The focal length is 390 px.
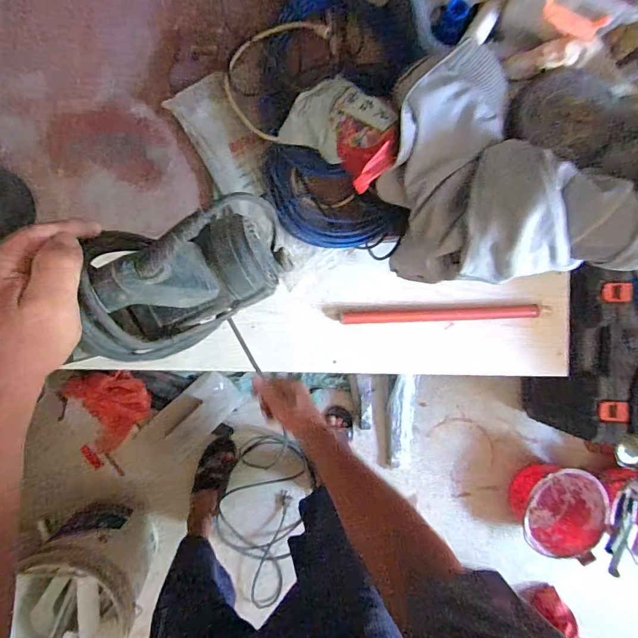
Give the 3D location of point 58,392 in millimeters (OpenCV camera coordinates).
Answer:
(-762, 215, 1136)

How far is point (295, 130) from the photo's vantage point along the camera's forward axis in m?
0.668

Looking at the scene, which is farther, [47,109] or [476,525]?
[476,525]

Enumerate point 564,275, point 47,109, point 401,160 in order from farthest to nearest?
point 564,275 → point 47,109 → point 401,160

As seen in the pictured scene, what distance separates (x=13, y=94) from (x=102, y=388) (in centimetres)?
72.4

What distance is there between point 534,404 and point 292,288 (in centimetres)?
95.1

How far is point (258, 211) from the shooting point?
733mm

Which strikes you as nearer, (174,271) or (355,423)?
(174,271)

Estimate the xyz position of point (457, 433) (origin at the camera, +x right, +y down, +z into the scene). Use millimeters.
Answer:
(480, 398, 1351)

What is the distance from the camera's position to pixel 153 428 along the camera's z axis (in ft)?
3.879

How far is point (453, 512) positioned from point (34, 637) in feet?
4.011

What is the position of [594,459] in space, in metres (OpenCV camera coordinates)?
(0.939, 0.479, 1.326)

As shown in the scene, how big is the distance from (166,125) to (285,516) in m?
1.145

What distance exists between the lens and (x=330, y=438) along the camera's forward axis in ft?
1.755

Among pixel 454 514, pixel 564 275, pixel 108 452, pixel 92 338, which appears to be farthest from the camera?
pixel 454 514

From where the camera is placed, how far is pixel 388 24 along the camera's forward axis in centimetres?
75.5

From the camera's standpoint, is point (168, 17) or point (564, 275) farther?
point (564, 275)

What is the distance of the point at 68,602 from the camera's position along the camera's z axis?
1.006 meters

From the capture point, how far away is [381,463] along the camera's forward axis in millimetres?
1287

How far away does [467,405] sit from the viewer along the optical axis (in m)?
1.344

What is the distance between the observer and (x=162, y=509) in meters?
1.188

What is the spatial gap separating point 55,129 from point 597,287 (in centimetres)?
130.1

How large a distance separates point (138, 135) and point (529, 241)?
69.9 cm
